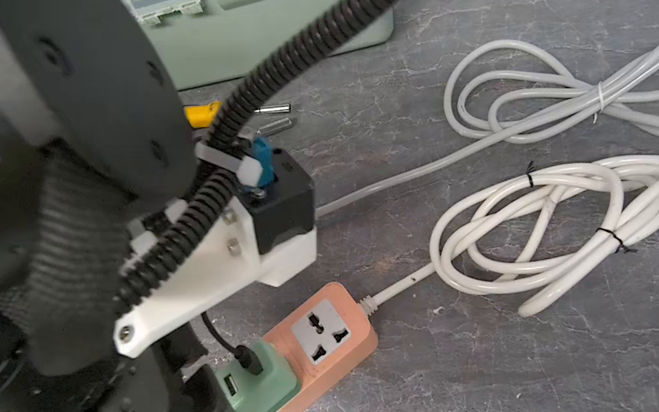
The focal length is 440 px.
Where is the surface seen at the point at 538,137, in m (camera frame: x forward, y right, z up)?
(0.363, 0.169, 0.051)

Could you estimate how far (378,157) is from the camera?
410 millimetres

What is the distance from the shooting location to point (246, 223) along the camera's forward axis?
0.175m

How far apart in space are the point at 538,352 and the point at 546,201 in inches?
4.20

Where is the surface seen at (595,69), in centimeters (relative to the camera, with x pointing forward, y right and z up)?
(39.8, 23.5, 11.1)

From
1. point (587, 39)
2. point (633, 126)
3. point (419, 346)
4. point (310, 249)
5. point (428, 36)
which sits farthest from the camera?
point (428, 36)

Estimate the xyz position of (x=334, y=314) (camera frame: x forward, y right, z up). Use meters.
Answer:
(0.311, 0.003, -0.073)

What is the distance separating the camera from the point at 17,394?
13.5cm

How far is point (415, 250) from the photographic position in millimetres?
353

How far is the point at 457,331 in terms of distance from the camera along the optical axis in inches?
12.33

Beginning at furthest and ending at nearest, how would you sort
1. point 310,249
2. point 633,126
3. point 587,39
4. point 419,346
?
point 587,39 → point 633,126 → point 419,346 → point 310,249

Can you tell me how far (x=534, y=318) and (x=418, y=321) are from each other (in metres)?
0.080

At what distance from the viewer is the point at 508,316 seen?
0.310 m

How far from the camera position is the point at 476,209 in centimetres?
35.3

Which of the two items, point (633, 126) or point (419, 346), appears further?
point (633, 126)

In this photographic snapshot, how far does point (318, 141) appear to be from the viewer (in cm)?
44.0

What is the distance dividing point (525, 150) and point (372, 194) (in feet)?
0.428

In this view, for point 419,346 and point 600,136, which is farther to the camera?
point 600,136

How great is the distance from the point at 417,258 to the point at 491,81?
0.595 feet

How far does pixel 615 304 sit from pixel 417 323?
13.2cm

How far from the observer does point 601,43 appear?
0.413m

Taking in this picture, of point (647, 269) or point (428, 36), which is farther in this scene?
point (428, 36)
